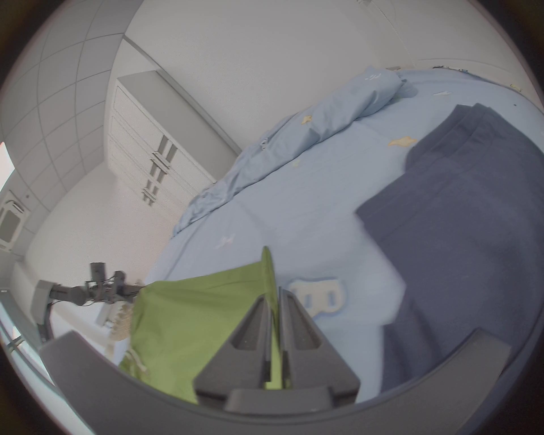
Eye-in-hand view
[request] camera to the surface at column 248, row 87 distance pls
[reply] 103.4 cm
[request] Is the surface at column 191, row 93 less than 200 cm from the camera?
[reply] yes
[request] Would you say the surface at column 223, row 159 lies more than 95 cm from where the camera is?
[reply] yes
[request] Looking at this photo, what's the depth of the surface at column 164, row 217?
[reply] 205.0 cm
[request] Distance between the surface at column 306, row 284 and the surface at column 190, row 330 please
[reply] 16.1 cm
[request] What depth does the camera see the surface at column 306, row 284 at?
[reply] 11.8 cm
